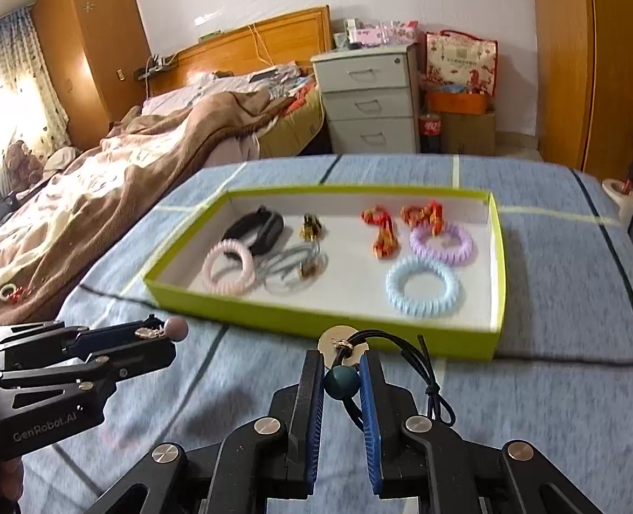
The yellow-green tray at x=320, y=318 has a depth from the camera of 19.6 cm.
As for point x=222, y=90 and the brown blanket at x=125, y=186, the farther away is point x=222, y=90.
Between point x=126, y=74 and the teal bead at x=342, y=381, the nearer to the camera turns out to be the teal bead at x=342, y=381.
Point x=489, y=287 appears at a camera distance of 21.2 cm.
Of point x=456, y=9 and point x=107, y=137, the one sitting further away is point x=107, y=137.
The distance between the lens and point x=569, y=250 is 22.0 cm.
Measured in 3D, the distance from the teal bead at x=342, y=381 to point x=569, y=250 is 23.3 cm.
